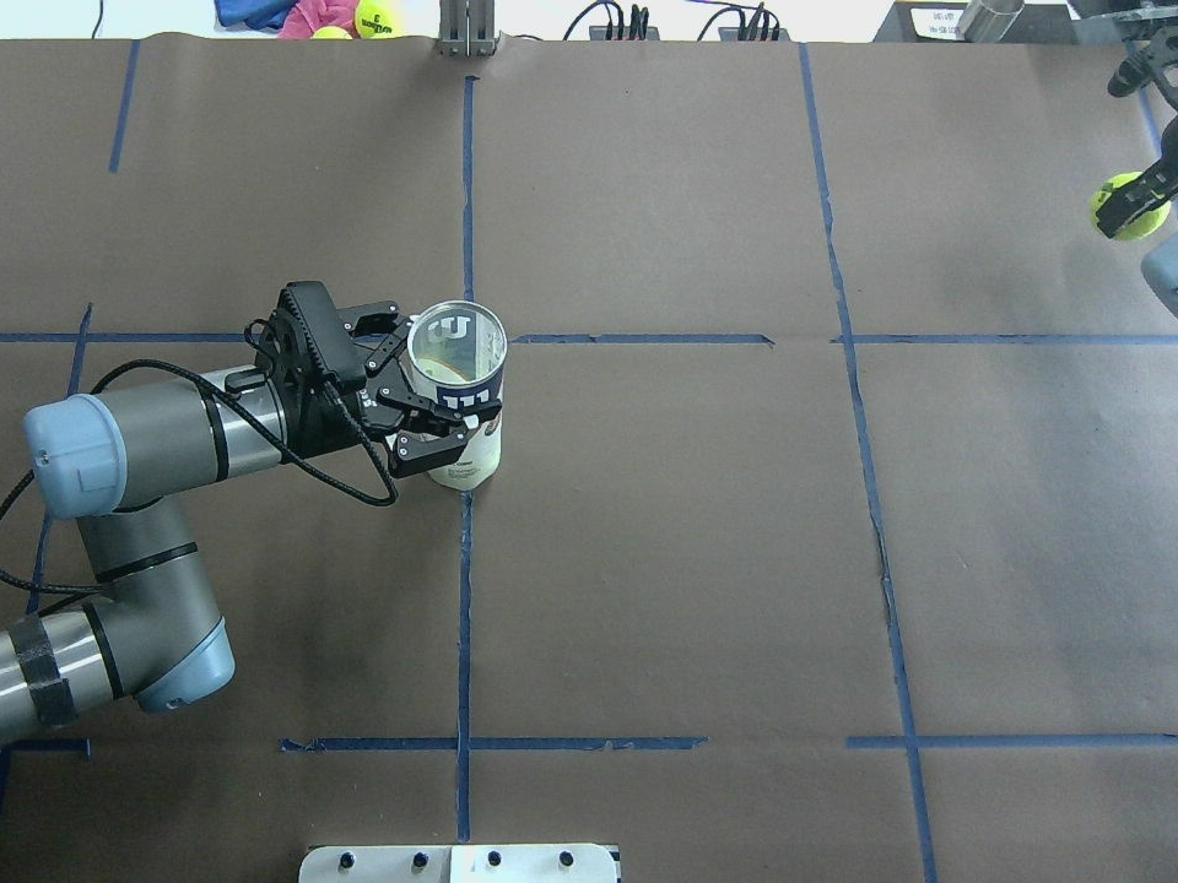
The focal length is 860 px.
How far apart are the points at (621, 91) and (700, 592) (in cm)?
59.9
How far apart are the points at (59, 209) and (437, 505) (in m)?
0.54
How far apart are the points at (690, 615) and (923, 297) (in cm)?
43.9
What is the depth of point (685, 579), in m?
0.81
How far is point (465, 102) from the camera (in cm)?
101.2
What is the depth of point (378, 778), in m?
0.74
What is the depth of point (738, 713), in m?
0.77
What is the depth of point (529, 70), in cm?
102.4
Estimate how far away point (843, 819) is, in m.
0.73
